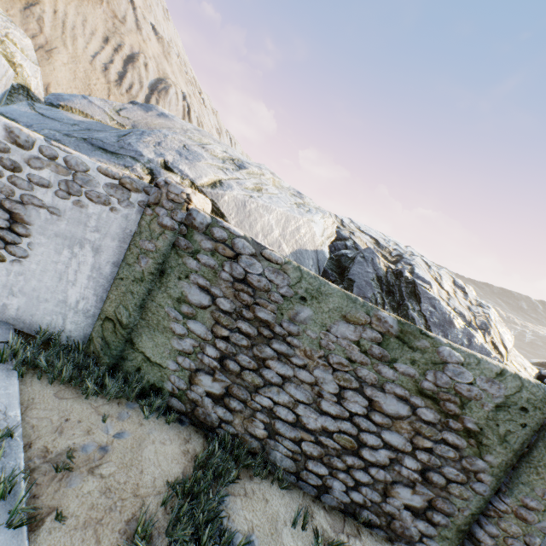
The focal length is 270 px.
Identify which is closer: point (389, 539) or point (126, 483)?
point (126, 483)

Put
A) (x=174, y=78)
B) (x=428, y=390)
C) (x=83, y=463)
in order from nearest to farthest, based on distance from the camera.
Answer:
(x=83, y=463) < (x=428, y=390) < (x=174, y=78)

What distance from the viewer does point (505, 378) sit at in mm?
3605

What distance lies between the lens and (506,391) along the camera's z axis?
3.61m

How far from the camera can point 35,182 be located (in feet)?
13.3

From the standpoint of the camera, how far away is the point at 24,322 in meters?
4.40

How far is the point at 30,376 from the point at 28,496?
185 centimetres

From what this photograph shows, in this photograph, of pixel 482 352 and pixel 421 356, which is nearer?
pixel 421 356

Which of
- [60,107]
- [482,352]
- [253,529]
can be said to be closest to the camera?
[253,529]

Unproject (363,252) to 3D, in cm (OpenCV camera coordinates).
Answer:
(251, -55, 754)

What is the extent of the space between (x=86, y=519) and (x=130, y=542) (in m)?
0.46

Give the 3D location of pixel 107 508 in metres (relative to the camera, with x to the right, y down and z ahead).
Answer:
(-1.67, 2.37, 2.74)

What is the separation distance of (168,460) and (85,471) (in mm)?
927

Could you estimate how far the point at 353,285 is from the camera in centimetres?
682

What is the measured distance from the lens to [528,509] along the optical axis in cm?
354

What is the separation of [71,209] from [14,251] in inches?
43.2

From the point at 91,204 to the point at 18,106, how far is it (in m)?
5.14

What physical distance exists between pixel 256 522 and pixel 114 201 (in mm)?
4765

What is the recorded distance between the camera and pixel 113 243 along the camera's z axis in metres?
4.29

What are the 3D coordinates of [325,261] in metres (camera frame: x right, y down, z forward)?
(1.48, -0.32, 7.70)

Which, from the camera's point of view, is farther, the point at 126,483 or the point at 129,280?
the point at 129,280

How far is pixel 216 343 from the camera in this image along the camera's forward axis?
4.13 m

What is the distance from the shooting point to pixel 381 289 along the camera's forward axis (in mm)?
6816
